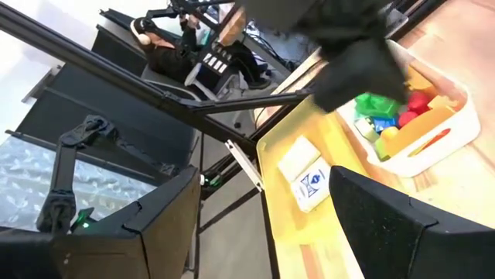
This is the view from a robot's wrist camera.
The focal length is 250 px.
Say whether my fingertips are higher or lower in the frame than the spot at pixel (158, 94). Lower
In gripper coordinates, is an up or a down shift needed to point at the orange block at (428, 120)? Down
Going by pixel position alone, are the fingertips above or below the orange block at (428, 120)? Below
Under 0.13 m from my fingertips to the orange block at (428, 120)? No
